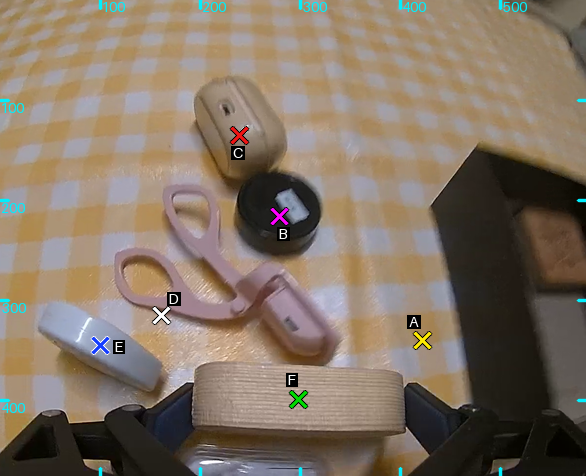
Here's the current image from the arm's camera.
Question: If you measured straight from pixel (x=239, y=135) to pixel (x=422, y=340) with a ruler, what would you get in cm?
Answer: 15.9 cm

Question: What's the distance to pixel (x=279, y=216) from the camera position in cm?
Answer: 20.3 cm

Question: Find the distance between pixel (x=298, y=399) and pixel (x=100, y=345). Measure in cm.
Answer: 7.7 cm

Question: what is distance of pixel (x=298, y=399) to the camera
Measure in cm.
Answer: 11.6 cm

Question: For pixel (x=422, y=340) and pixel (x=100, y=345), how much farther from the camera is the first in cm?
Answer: 8.0 cm

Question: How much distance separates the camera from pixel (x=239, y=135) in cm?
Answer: 20.3 cm

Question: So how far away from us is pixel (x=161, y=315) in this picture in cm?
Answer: 17.8 cm

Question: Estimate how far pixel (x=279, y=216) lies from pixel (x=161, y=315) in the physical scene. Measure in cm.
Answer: 8.2 cm

